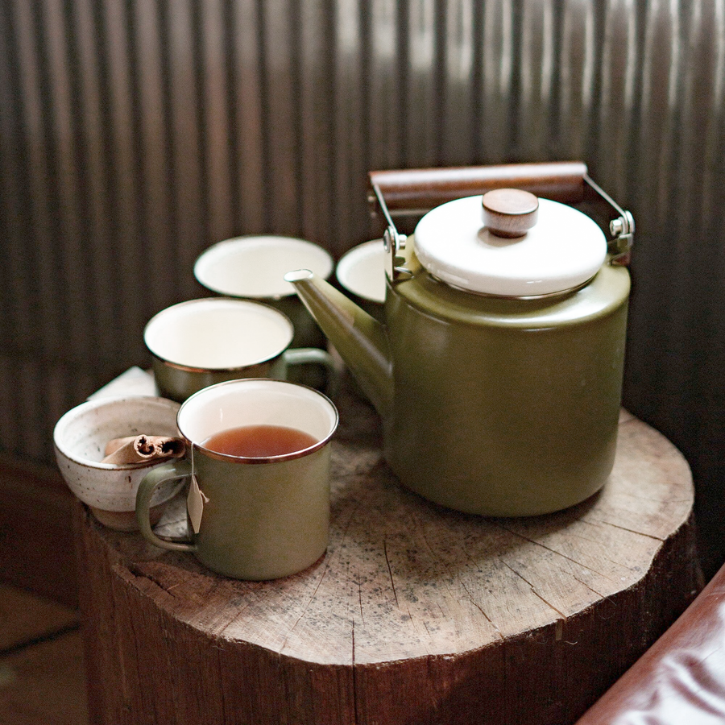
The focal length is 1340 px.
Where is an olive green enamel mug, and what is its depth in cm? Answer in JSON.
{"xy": [250, 478], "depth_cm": 75.5}
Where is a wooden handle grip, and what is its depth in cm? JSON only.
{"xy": [478, 182], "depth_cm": 89.2}
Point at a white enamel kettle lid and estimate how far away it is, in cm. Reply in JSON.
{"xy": [510, 244], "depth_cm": 79.2}
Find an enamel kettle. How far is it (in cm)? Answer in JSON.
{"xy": [493, 336], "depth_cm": 77.1}
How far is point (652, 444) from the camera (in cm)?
92.0
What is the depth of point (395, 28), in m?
1.06
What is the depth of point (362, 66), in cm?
108.1
